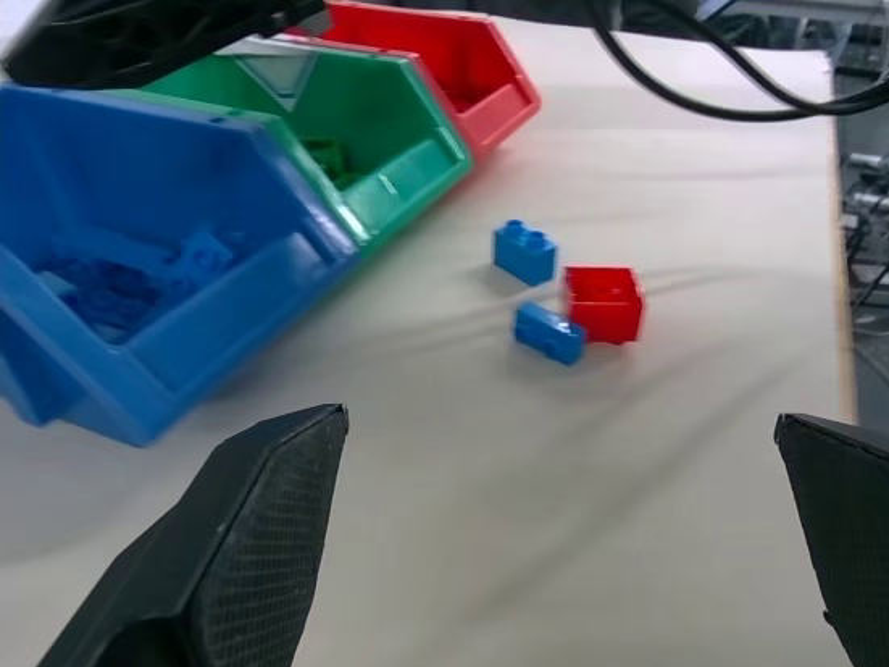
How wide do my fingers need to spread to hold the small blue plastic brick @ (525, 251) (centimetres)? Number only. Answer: 2.4
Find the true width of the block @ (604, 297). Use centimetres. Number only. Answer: 3.1
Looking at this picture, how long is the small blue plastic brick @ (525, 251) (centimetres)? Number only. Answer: 3.5
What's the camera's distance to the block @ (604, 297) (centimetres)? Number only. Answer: 27.9
